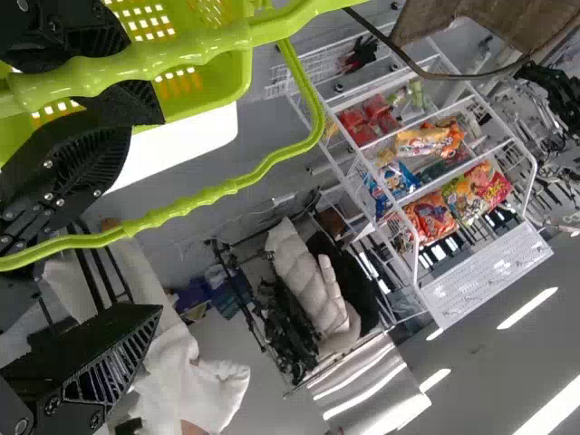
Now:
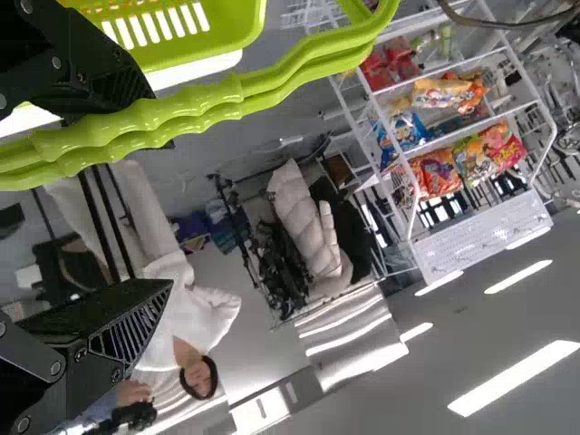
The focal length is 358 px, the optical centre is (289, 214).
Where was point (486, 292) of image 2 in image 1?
[498, 328]
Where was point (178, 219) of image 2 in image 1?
[177, 290]
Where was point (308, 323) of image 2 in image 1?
[321, 384]
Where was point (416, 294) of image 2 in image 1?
[427, 338]
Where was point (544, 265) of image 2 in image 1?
[550, 294]
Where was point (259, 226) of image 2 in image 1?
[261, 287]
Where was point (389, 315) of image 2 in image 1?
[404, 365]
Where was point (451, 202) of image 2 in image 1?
[447, 240]
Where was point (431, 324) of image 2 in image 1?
[449, 370]
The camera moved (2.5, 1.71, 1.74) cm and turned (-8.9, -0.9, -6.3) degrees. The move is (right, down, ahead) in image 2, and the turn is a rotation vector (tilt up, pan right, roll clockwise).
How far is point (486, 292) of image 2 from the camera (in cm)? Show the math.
Same point in image 1: (498, 328)
Lens distortion: small
Without the rotation = (498, 328) rotated by (8.9, 0.9, 6.3) degrees = (486, 292)
Disparity in x = 486 − 486 = 0 px, too small to triangulate
Depth ≈ 567.5 cm
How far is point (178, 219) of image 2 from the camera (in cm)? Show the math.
Same point in image 1: (177, 290)
Lens distortion: small
Without the rotation = (177, 290) rotated by (8.9, 0.9, 6.3) degrees = (181, 221)
Disparity in x = 181 − 178 = 3 px, too small to triangulate
Depth ≈ 402.1 cm
